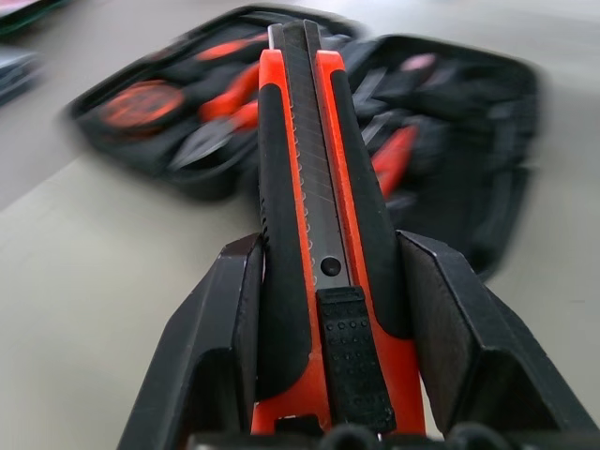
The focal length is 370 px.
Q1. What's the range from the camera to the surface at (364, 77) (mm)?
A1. About 292mm

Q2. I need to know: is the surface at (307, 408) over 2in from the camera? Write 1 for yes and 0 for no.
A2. 1

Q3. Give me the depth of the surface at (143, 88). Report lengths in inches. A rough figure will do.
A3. About 10in

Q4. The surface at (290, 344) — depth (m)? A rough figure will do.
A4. About 0.08m

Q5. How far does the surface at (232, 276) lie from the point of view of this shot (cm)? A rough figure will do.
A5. About 7cm

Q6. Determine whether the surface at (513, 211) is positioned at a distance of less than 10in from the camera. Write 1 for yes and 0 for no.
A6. 1

